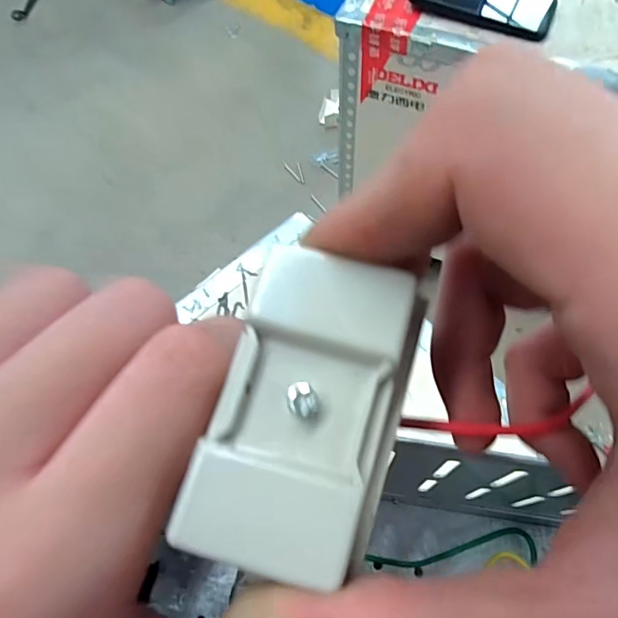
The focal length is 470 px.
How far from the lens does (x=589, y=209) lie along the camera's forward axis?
0.060m

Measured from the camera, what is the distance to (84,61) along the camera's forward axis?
4.510ft

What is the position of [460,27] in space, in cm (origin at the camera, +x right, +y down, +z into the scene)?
(17.6, -32.0, 54.1)

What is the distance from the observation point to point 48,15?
4.666ft

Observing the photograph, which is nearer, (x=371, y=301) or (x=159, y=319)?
(x=371, y=301)

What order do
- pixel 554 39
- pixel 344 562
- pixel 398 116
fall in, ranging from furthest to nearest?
pixel 398 116, pixel 554 39, pixel 344 562

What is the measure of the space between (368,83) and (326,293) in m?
0.602

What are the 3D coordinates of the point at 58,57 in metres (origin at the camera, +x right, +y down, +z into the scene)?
(-0.672, -0.680, 1.366)

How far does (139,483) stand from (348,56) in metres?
0.622

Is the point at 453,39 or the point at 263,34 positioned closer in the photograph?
the point at 453,39

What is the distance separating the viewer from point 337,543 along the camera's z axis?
0.077 metres

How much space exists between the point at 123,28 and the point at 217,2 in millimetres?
275

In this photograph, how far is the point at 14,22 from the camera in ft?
4.596

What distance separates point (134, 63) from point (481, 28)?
1141 millimetres

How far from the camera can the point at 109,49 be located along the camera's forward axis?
138.4 centimetres

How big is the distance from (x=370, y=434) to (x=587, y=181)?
54mm

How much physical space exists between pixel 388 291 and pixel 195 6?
161.8cm

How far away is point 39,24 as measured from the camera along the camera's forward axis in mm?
1403

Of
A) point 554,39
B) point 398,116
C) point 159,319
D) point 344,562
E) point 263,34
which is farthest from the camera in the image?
point 263,34

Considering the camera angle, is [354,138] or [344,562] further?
[354,138]

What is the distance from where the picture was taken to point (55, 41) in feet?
4.538

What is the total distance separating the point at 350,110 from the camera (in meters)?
0.660

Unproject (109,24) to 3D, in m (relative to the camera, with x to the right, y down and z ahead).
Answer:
(-0.553, -0.796, 1.408)
